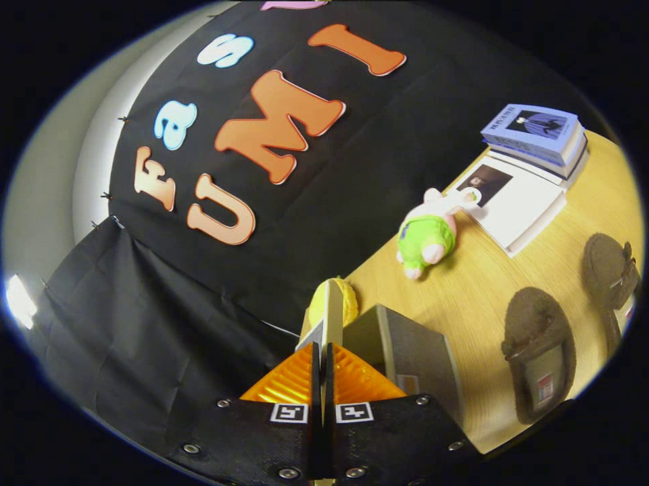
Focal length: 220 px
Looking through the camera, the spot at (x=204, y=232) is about 84.9 centimetres away.
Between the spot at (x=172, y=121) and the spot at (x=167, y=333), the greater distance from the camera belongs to the spot at (x=167, y=333).
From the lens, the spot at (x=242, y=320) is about 98.0 centimetres away.
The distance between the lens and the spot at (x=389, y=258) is 62.7 centimetres.
